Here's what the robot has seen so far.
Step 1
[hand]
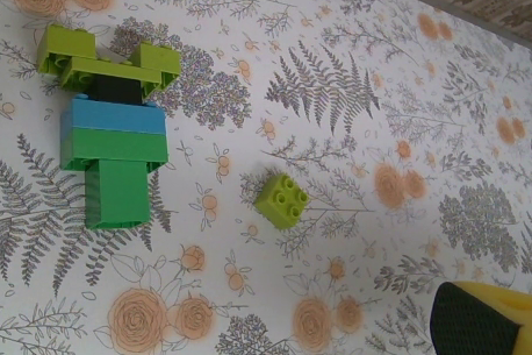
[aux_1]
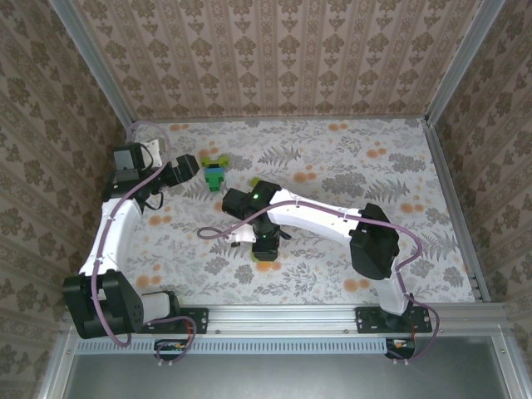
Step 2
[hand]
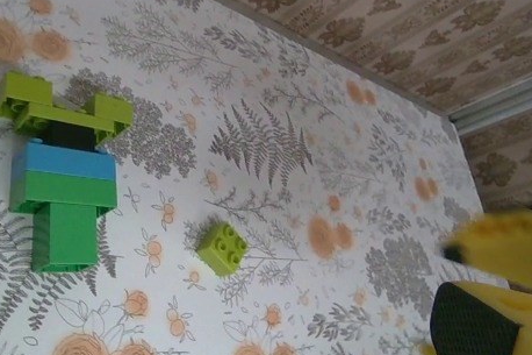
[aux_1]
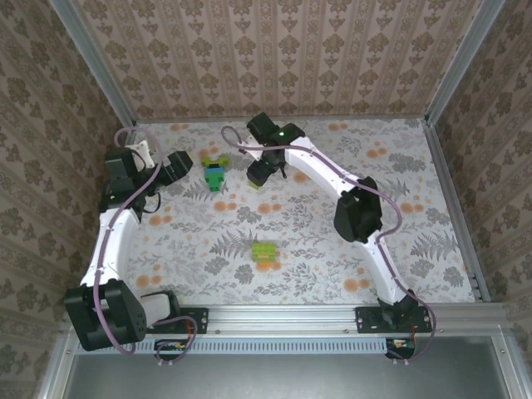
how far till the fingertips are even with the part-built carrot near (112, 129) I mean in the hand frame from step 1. around 0.190 metres
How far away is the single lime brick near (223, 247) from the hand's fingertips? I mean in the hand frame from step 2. around 0.284 metres
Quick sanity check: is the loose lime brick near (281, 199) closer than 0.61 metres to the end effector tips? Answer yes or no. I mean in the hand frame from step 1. yes
